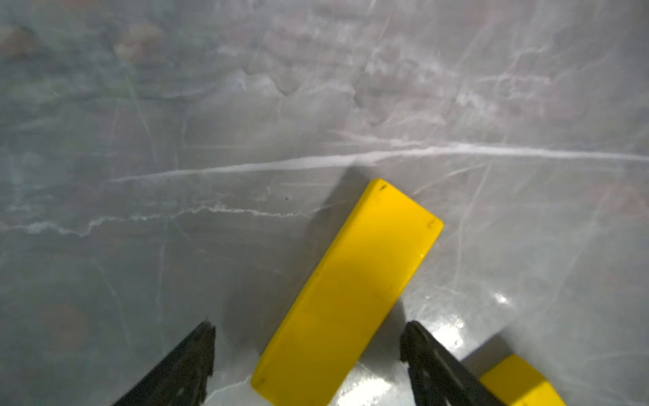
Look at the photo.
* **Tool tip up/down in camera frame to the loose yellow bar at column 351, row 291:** up
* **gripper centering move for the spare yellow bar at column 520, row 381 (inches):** right by 3.1, then down by 0.3
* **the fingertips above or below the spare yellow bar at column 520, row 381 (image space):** above
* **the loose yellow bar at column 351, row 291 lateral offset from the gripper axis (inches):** right by 0.6
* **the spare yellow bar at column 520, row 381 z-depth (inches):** 3.4
